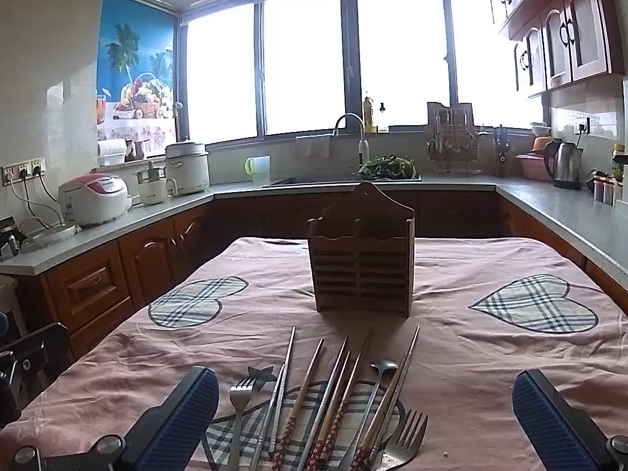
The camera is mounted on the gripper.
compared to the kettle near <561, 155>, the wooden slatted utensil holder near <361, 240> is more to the left in this shot.
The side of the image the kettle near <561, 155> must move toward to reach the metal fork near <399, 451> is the left.
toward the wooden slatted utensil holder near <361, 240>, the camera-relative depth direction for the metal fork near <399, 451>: farther
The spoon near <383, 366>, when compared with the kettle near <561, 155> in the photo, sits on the left.
